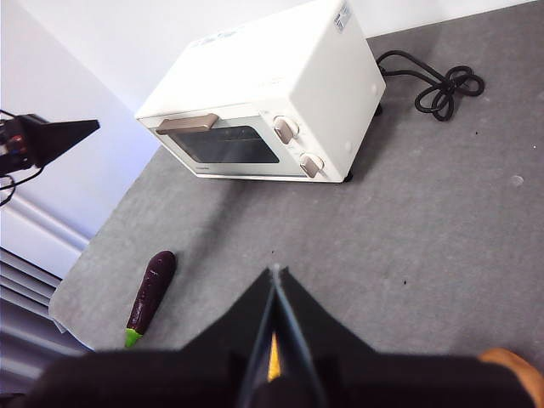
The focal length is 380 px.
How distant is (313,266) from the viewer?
54.7 cm

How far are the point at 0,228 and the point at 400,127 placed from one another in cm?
137.4

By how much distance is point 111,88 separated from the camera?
1415 millimetres

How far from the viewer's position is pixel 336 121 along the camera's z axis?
52.2 centimetres

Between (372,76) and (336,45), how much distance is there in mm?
111

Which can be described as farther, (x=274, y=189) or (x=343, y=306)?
(x=274, y=189)

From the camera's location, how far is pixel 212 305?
23.78 inches

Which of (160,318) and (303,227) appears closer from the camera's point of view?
(303,227)

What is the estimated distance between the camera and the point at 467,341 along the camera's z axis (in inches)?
15.49

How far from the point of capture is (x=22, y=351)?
144.8cm

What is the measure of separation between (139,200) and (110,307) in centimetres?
27.7

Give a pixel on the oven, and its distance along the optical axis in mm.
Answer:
[272,102], 461 mm

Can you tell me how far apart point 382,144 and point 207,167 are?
32.5 centimetres

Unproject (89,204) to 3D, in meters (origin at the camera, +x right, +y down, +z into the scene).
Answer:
(-0.748, 0.006, 1.525)

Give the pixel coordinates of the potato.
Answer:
[510,361]

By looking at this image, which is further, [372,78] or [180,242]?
[180,242]

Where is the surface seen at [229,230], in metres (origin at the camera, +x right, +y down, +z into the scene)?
(-0.087, 0.050, 0.686)

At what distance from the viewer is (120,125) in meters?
1.538

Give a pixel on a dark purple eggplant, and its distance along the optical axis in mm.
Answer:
(150, 293), 647 mm

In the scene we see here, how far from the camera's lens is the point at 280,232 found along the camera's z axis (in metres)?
0.619
